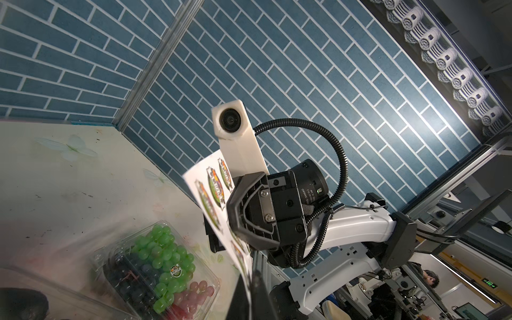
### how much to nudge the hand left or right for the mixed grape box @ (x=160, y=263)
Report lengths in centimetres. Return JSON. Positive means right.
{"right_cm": -16.0}

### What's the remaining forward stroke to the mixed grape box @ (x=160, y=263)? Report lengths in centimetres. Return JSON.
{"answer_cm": 15.5}

